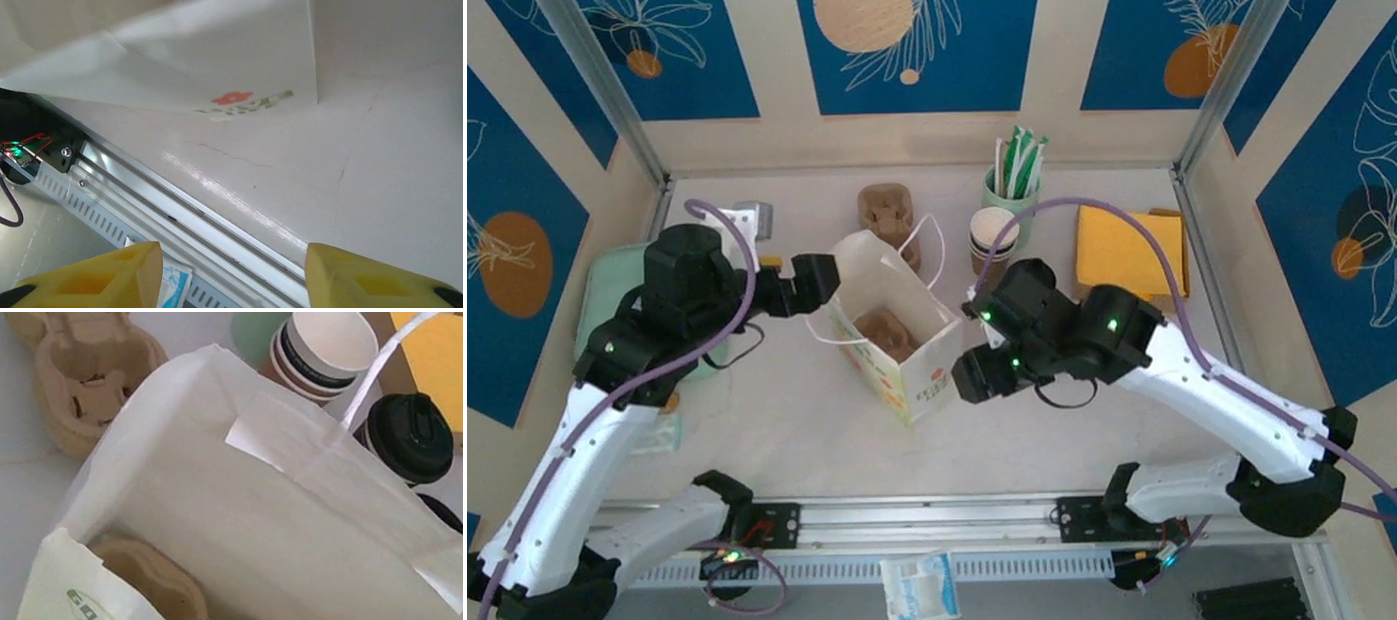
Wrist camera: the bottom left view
- how much left or right till im lined up with the carrier at x=153, y=582
(in cm) Round it. Write numbers in words.
- left: eight centimetres
- Need the left-right offset of the coffee at x=409, y=436 wrt the fingertips. (in cm) Round it. Write numbers in words.
- right: thirteen centimetres
- Going 30 centimetres along the direction the fingers point: short of the bag at x=271, y=509 still? Return a boolean.
- false
- how far till the fingertips are even with the coffee at x=409, y=436
(in cm) Round it. Write numbers in words.
- thirty-five centimetres
- Still short of the carrier at x=153, y=582 after the jaws advance 39 centimetres straight ahead? Return a boolean.
- false
